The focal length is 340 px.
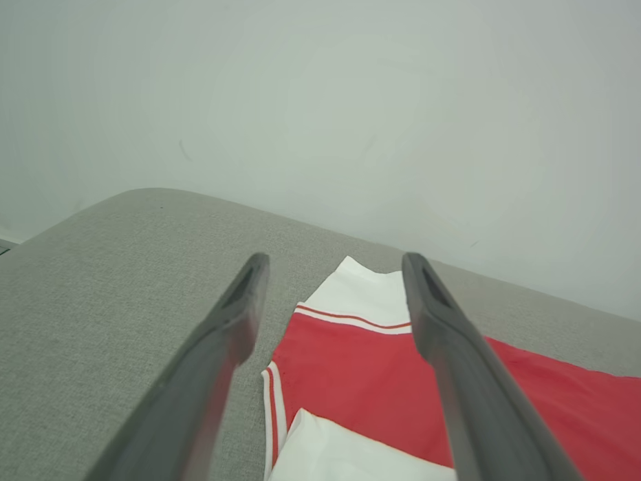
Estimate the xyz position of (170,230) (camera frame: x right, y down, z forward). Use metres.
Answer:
(-0.178, -0.012, 0.402)

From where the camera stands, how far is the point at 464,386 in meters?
0.07

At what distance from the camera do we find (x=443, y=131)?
0.55 metres

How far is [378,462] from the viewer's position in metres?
0.20

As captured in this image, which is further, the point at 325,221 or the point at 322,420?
the point at 325,221

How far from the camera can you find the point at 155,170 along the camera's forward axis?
0.61 metres

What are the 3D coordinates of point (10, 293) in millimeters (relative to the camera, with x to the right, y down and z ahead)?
(-258, 44, 276)

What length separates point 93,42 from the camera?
1.709ft

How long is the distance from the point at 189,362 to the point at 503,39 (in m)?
0.61

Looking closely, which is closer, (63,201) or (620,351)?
(620,351)

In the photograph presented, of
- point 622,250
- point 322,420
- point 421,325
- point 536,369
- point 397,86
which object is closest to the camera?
point 421,325

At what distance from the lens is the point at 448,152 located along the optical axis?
1.850 ft

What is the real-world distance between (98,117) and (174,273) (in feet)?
1.38

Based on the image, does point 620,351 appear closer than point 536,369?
No

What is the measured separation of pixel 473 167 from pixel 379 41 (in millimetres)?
262

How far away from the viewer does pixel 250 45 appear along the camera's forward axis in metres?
0.51

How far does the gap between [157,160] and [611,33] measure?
30.45 inches

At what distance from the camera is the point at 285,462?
7.88 inches

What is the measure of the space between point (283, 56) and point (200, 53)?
133mm

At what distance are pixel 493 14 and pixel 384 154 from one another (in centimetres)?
26.1

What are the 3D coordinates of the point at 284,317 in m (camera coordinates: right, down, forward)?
(-0.034, 0.071, 0.312)

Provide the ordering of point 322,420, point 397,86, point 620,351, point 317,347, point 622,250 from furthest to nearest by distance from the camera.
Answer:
point 622,250, point 397,86, point 620,351, point 317,347, point 322,420

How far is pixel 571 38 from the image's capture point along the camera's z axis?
47.8 cm
